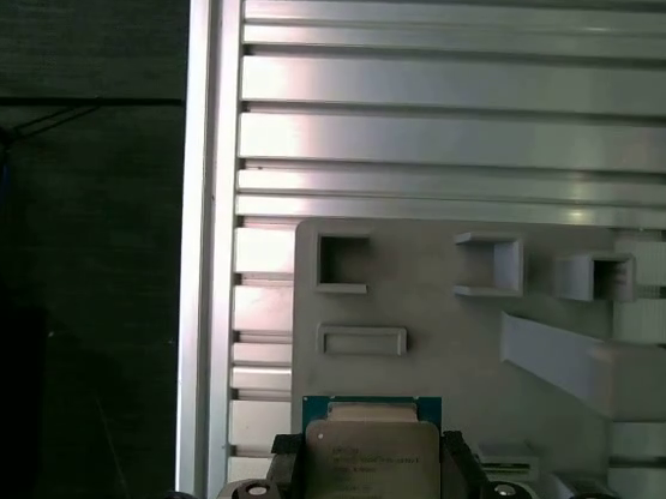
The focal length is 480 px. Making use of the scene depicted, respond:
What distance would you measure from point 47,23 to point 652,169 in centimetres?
140.2

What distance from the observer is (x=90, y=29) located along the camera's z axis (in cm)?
122.3

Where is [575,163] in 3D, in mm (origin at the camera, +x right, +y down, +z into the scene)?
(169, -60, 328)

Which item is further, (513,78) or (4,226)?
(4,226)

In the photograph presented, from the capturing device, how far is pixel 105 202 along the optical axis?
3.949 ft

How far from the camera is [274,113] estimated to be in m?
0.34

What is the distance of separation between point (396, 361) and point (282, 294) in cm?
9.0

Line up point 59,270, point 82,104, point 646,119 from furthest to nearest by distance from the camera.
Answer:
point 59,270 → point 82,104 → point 646,119

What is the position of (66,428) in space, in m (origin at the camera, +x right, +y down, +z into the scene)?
(-0.663, 0.447, 1.172)

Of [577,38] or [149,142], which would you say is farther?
[149,142]

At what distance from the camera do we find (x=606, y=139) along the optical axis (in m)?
0.33

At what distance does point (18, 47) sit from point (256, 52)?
3.981 ft

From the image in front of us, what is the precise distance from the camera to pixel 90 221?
1.20m

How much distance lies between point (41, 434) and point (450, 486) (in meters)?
1.35

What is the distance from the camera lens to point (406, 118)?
333 millimetres

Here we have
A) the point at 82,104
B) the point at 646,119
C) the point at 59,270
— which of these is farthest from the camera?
the point at 59,270

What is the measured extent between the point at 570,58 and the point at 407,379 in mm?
251

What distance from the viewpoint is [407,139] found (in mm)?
332

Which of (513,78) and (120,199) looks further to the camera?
(120,199)

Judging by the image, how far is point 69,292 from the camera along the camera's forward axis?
3.910 ft

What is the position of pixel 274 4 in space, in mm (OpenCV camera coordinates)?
(-41, -171, 337)

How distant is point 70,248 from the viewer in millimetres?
1199

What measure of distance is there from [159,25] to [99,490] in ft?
3.84
